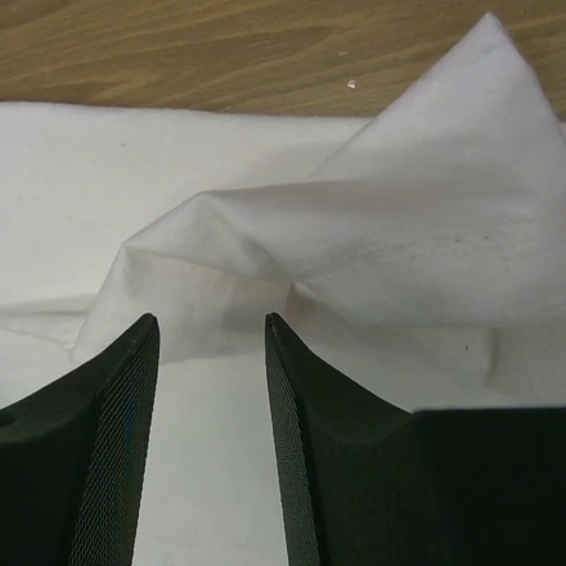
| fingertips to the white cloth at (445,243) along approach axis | 0.009 m |
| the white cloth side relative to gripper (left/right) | Right |
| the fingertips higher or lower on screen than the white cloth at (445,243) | Lower |
